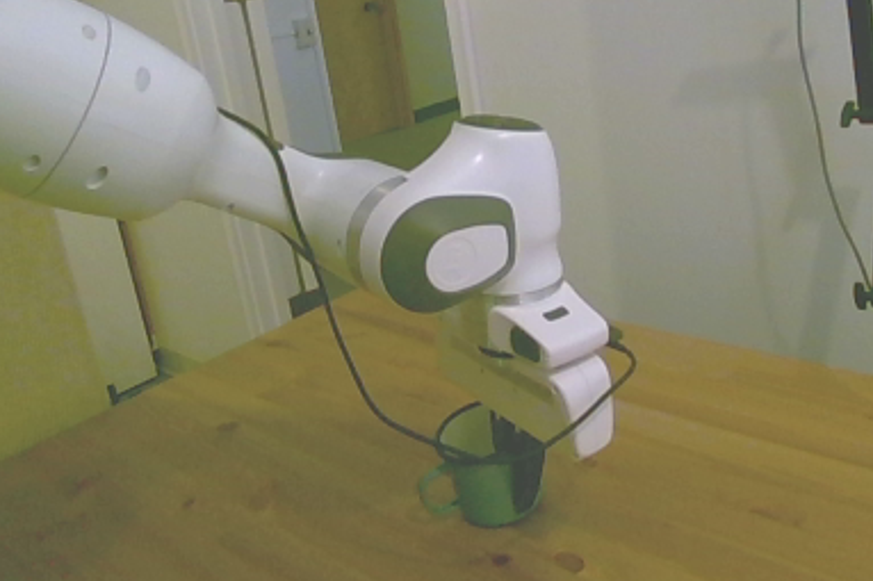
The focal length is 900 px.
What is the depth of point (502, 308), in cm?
68.8
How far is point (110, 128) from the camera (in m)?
0.455
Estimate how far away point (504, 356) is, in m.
0.714
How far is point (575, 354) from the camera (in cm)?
66.5
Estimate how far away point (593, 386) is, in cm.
67.2
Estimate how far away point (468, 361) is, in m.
0.776
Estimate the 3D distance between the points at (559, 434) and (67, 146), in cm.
41.0
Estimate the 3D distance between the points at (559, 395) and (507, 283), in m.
0.093
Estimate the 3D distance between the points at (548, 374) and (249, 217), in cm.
24.9
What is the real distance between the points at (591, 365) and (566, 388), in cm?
2.9
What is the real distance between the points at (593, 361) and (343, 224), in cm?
21.5
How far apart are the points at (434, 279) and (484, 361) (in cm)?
17.1
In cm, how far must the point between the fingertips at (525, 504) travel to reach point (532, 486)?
2.7
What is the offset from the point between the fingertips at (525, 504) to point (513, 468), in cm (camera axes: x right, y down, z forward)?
-1.0, -3.8, -1.8
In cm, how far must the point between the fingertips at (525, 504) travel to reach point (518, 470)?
4.5
